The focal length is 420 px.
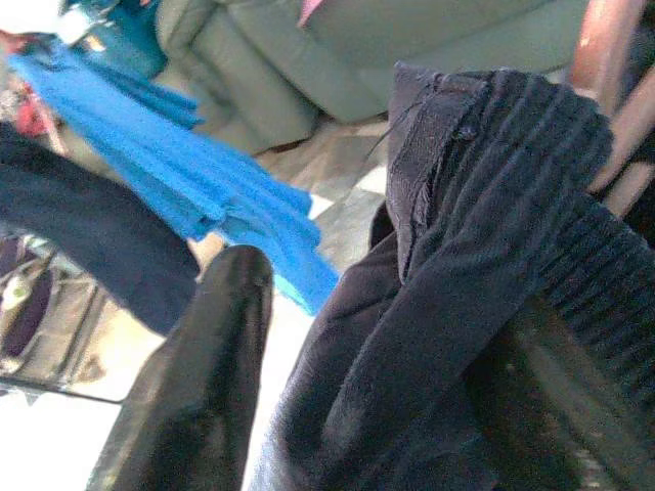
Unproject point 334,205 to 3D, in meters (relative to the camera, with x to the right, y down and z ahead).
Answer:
(0.017, -0.110, 1.124)

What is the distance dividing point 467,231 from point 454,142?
0.022 m

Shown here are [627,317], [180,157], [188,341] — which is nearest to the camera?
[188,341]

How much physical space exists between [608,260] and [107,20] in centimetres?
121.7

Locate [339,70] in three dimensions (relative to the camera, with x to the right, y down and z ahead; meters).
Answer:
(0.028, -0.430, 1.000)

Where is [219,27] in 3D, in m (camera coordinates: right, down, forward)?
(-0.262, -0.529, 0.987)

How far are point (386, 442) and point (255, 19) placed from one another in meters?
1.050

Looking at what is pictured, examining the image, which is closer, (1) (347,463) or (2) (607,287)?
(1) (347,463)

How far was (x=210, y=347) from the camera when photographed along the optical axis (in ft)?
0.212

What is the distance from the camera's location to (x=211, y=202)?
688 millimetres

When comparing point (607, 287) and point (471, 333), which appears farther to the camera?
point (607, 287)

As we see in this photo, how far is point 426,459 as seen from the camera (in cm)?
7.9

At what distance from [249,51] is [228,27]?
74 mm

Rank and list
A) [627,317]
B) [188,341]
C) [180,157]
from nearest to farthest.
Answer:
1. [188,341]
2. [627,317]
3. [180,157]

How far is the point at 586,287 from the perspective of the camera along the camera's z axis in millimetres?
91

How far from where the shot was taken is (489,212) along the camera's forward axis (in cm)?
7.3

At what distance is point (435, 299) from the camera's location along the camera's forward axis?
68mm

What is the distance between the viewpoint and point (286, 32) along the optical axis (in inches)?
37.23

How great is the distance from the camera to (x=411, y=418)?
0.219 ft

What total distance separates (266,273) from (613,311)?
76mm

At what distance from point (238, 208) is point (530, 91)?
0.683 metres

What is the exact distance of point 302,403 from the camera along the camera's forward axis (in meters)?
0.087

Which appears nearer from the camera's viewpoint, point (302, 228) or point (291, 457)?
point (291, 457)
